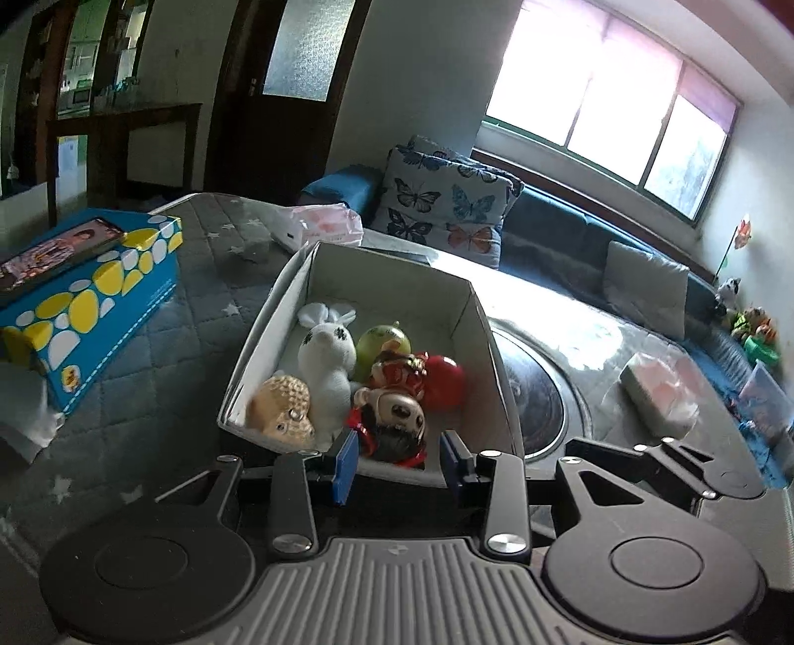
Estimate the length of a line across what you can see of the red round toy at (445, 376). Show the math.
Physical size: about 4.6 cm
Endpoints: (442, 411), (447, 357)
Size in the image = sqrt((447 - 442)^2 + (411 - 357)^2) = 54 px
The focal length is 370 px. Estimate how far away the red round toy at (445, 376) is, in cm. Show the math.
Depth = focal length * physical size / size in the image = 370 * 4.6 / 54 = 31.5 cm
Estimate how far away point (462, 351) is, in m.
0.394
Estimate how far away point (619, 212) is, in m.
2.245
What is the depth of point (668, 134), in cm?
197.4
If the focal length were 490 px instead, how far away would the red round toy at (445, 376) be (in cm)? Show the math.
Depth = focal length * physical size / size in the image = 490 * 4.6 / 54 = 41.7 cm
